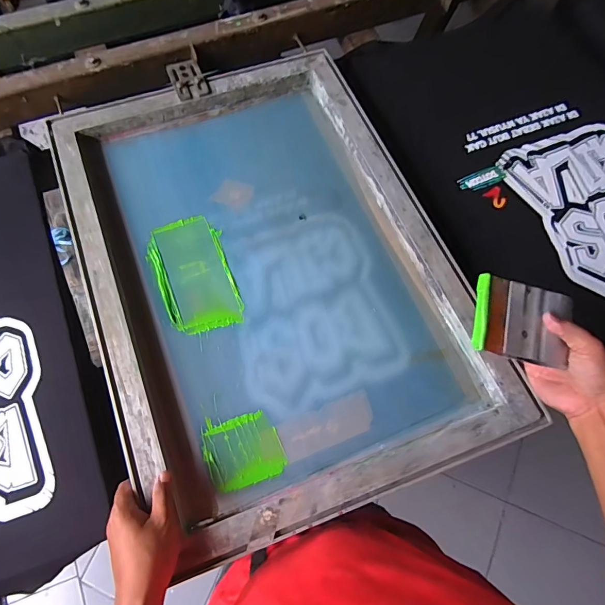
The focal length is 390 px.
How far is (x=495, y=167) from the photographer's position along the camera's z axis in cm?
67.3

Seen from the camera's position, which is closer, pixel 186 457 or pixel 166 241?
pixel 186 457

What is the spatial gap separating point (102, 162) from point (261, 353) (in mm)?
388

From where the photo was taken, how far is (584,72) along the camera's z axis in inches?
33.12

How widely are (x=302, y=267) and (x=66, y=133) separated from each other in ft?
1.357

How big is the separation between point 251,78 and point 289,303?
0.385 metres

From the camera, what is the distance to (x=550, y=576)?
120.9cm

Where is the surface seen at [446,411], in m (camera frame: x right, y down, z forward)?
(0.178, 0.139, 0.497)

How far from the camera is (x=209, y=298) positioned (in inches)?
20.81

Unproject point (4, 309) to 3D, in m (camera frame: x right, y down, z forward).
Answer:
(-0.419, 0.010, 0.515)

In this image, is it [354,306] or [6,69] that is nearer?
[354,306]

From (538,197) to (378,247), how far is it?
0.272 meters

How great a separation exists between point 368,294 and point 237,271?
0.617 feet

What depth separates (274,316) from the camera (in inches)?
21.44

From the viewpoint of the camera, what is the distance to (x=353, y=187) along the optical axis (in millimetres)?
626

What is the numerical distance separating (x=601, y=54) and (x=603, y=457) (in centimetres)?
78.3

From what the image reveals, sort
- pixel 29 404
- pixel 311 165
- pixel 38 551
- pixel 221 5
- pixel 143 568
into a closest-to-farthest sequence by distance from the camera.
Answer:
pixel 143 568 → pixel 38 551 → pixel 29 404 → pixel 311 165 → pixel 221 5

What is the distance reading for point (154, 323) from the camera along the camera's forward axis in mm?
503

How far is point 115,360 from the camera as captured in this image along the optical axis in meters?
0.455

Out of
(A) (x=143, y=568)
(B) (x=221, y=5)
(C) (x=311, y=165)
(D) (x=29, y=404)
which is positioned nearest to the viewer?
(A) (x=143, y=568)

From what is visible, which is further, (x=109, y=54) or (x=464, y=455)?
(x=109, y=54)

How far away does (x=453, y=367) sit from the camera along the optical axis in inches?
20.52

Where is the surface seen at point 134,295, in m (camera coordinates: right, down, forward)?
(-0.230, -0.008, 0.516)
